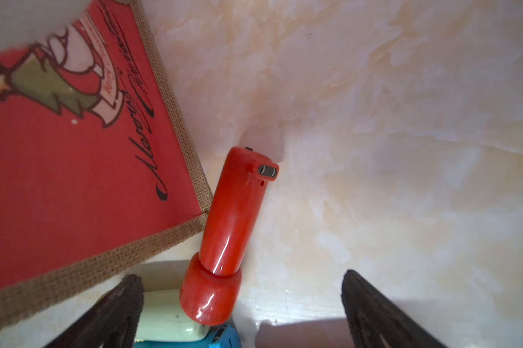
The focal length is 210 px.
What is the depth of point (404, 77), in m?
0.134
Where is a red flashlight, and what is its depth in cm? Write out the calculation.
Position in the image: (210, 290)
Endpoints: (199, 322), (255, 152)
Apparent span = sqrt((255 - 199)**2 + (322 - 152)**2) = 179 px
True span ~ 12.3 cm
Depth = focal length * true span / apparent span = 210 * 12.3 / 179 = 14.4 cm
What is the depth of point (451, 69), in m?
0.125
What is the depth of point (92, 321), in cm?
6.5
